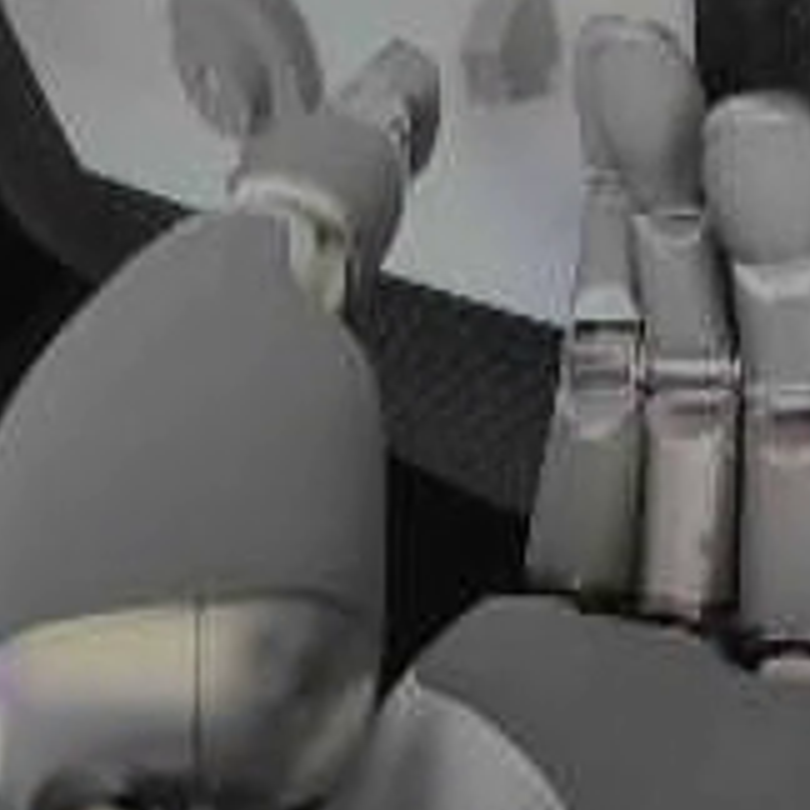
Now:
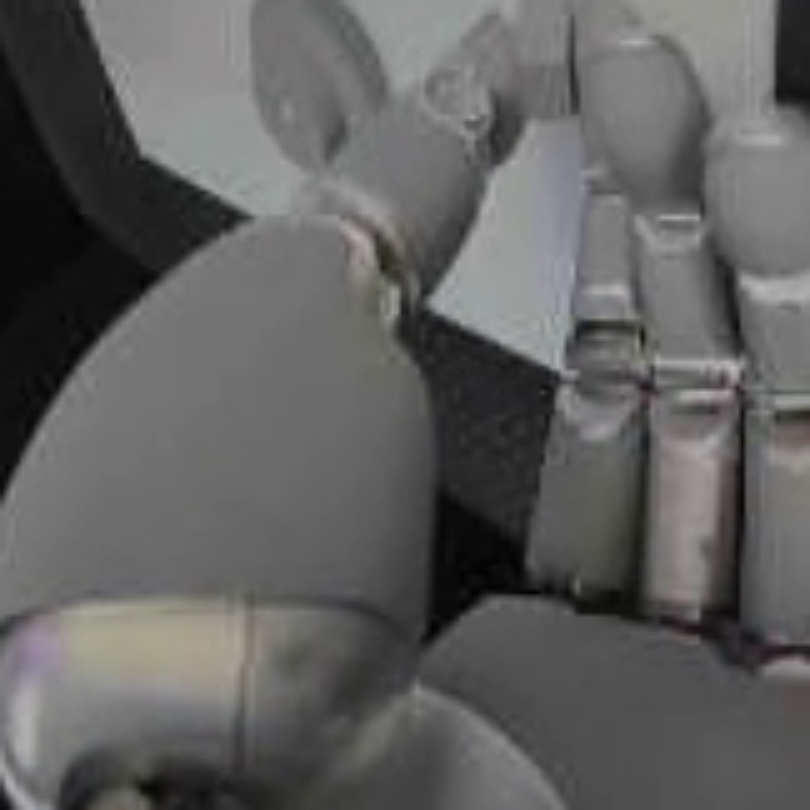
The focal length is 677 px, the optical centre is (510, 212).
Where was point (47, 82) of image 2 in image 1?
out of view
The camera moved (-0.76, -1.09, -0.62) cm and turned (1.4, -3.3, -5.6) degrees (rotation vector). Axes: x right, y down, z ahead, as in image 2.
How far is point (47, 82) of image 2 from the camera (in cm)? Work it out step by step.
In image 1: out of view, so can't triangulate
Depth: about 46.6 cm
